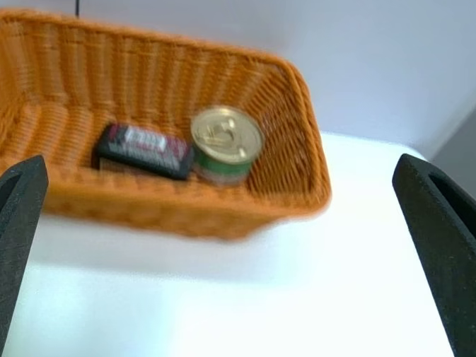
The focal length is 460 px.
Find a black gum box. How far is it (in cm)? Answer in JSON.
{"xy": [133, 150], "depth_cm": 36.4}
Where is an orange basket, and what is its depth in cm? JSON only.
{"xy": [48, 75], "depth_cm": 43.5}
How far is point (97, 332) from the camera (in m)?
0.321
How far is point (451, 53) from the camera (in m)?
0.446
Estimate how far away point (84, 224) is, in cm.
37.6
